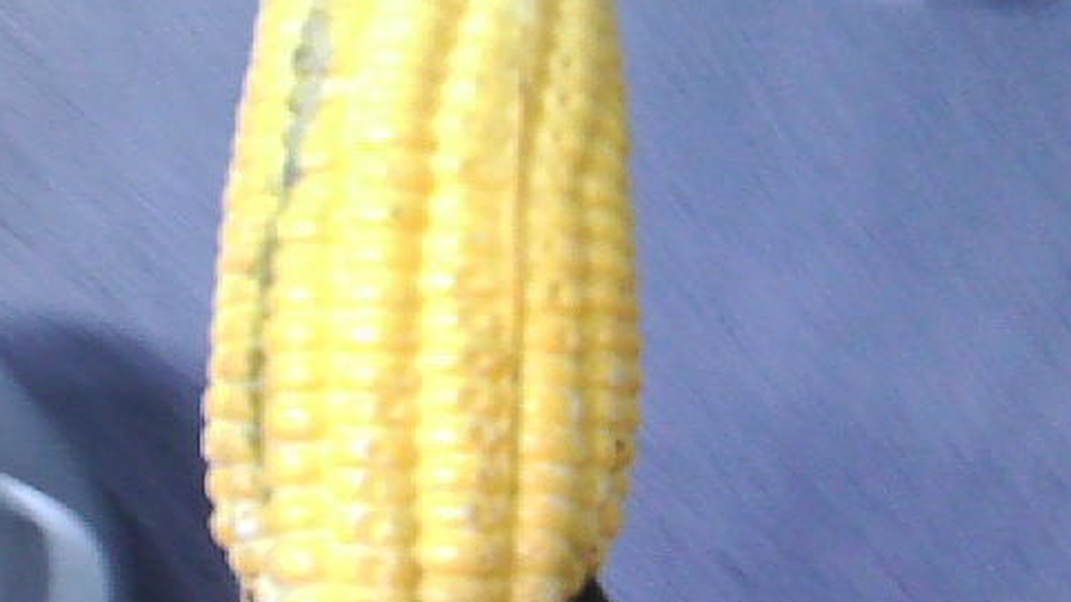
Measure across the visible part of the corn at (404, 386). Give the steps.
True size ≈ 3.9 cm
Edge pixels: (209, 386), (636, 386)
Size in the image = 636 - 209 = 427 px
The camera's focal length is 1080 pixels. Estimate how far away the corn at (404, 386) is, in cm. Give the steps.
Distance from the camera = focal length * true size / size in the image = 1080 * 3.9 / 427 = 9.9 cm
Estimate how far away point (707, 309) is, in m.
0.407
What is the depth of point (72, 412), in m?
0.421
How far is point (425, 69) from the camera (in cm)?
9.7
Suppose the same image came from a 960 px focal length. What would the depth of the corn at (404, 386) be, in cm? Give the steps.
Distance from the camera = focal length * true size / size in the image = 960 * 3.9 / 427 = 8.8 cm
